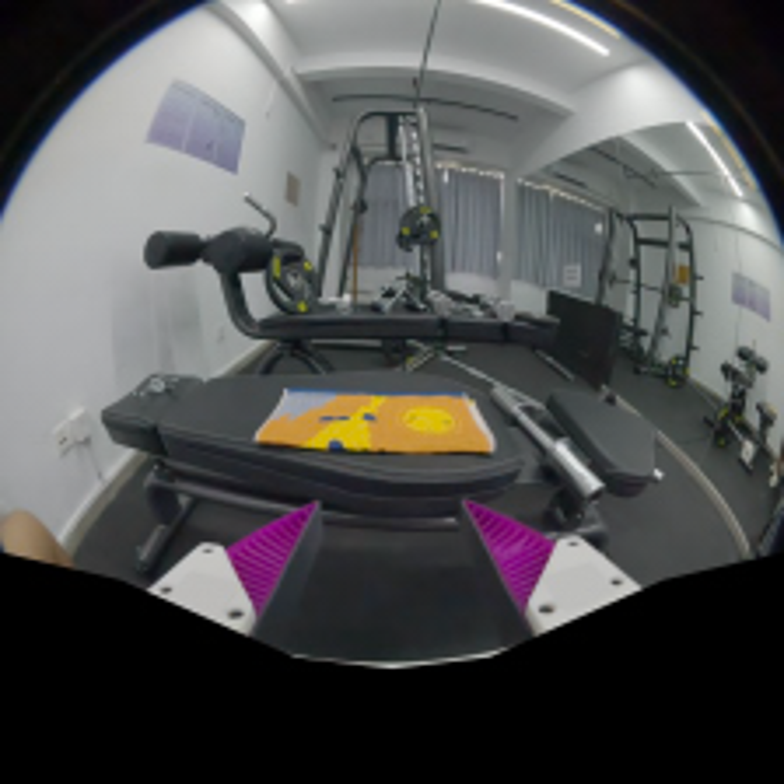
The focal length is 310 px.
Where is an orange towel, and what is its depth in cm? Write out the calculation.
Location: (372, 428)
Opposite edges: (268, 421), (484, 426)
Size in the image = √((484 - 268)² + (426 - 421)²) = 216 px
Real size ≈ 36.7 cm
Depth = focal length × real size / size in the image = 310 × 36.7 / 216 = 52.7 cm
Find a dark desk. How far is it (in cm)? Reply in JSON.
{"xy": [176, 428], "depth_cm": 44.9}
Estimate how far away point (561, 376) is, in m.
2.433
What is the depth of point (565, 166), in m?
3.413
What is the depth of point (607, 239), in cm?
345.1
